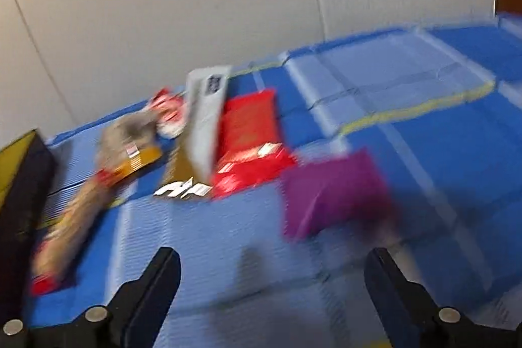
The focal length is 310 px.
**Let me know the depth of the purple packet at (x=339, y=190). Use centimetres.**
Close to 16.2cm.

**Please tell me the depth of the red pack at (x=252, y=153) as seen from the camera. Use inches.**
The camera is 8.5in from the red pack at (x=252, y=153).

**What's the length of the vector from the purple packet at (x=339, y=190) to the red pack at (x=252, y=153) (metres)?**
approx 0.076m

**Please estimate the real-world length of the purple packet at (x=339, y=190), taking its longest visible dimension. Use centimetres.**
Looks like 5.8cm.

